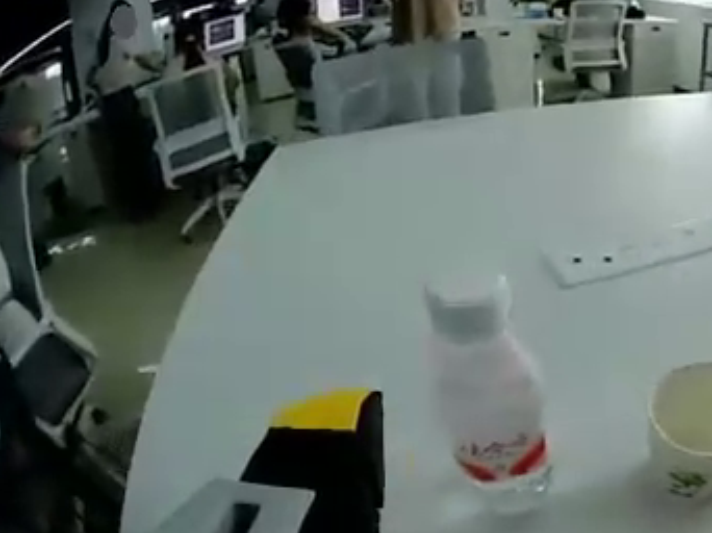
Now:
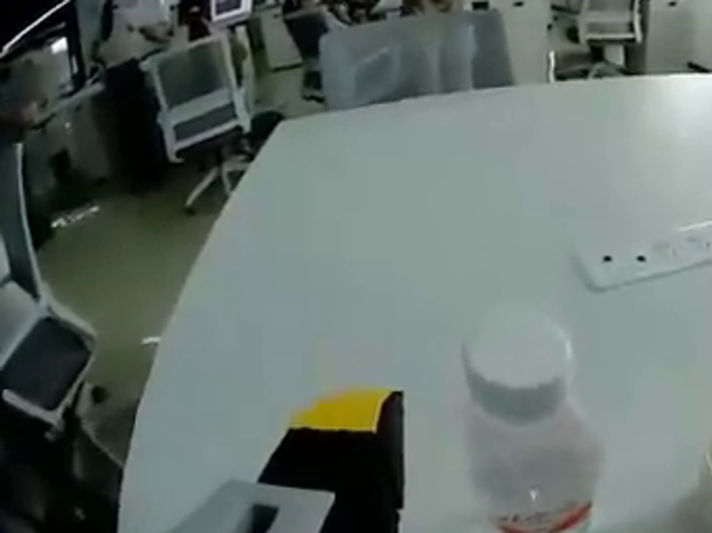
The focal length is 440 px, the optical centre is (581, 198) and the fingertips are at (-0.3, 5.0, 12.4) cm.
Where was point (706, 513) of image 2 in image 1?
[657, 469]
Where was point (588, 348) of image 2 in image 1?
[554, 337]
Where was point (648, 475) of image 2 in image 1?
[606, 442]
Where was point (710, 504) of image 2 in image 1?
[659, 459]
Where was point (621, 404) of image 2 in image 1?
[583, 382]
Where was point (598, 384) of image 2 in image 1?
[563, 365]
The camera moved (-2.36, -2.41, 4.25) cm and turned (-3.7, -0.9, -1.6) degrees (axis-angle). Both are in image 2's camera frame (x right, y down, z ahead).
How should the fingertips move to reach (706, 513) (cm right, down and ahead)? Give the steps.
Same point in image 1: (657, 469)
Lens distortion: too large to triangulate
Depth ≈ 18.8 cm
Right of the camera ≈ 6.9 cm
Down from the camera ≈ 17.2 cm
From the fingertips = (right, down, depth) - fingertips = (6.9, 17.2, 18.8) - (-0.3, 5.0, 12.4) = (7.2, 12.2, 6.4) cm
Between the fingers? no
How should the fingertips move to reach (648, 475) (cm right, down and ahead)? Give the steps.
Same point in image 1: (606, 442)
Lens distortion: too large to triangulate
Depth ≈ 23.6 cm
Right of the camera ≈ 4.2 cm
Down from the camera ≈ 17.5 cm
From the fingertips = (right, down, depth) - fingertips = (4.2, 17.5, 23.6) - (-0.3, 5.0, 12.4) = (4.5, 12.5, 11.2) cm
Between the fingers? no
